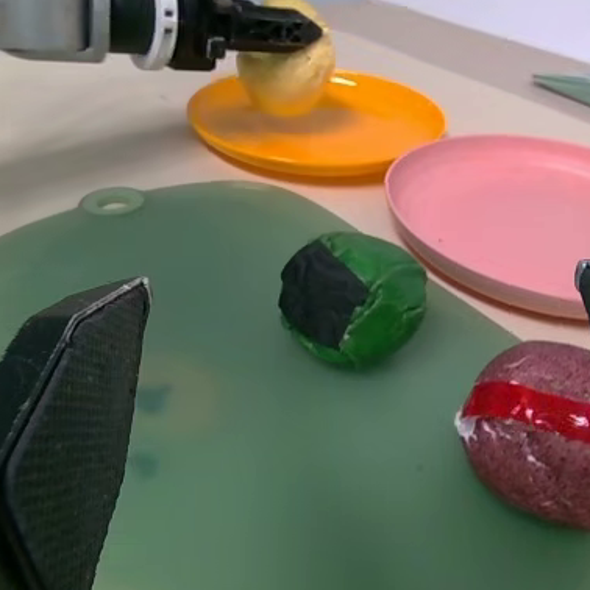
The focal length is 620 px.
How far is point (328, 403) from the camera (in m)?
0.248
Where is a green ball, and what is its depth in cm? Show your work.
Pixel: (353, 287)
Edges: (280, 296), (425, 303)
Size in the image = sqrt((425 - 280)^2 + (303 - 296)^2) = 145 px
Physical size ≈ 5.8 cm
Depth = focal length * physical size / size in the image = 620 * 5.8 / 145 = 24.8 cm
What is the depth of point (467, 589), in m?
0.186
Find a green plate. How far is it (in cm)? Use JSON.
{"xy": [302, 495], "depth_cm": 21.1}
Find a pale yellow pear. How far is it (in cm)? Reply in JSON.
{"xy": [284, 85], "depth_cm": 42.9}
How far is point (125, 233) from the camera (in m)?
0.345
